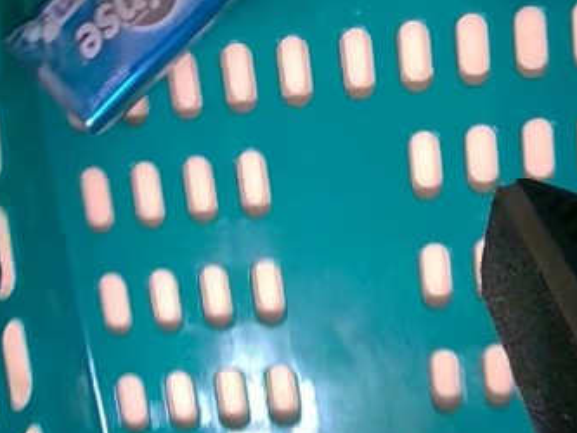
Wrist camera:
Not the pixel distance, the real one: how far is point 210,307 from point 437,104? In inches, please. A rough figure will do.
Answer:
4 inches
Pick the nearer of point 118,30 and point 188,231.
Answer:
Point 118,30
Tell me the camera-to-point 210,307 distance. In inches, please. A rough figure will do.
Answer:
9 inches
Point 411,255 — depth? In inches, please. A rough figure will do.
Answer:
9 inches
